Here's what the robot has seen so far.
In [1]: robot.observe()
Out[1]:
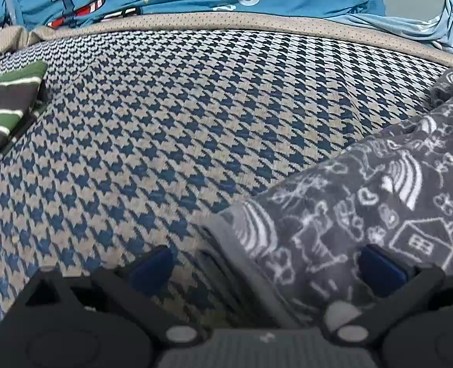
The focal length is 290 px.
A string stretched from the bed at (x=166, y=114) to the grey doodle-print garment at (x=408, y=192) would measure 23.0 cm.
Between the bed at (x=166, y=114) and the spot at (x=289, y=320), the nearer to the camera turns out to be the spot at (x=289, y=320).
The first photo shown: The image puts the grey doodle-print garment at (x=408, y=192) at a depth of 16.2 cm.
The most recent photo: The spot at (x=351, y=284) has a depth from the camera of 13.1 cm.
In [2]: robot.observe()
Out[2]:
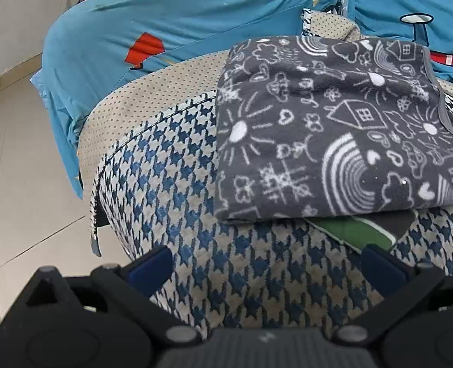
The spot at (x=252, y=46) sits 25.4 cm from the camera.
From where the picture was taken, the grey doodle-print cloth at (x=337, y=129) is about 20.3 cm away.
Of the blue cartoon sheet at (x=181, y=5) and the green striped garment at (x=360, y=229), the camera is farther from the blue cartoon sheet.
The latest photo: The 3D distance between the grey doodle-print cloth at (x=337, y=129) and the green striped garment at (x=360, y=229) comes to 7.9 cm.
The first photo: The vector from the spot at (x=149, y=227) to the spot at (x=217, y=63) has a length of 24.1 cm.
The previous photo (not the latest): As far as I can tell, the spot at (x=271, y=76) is 32.3 cm from the camera.
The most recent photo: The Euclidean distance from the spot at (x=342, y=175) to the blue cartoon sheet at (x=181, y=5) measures 33.9 cm.
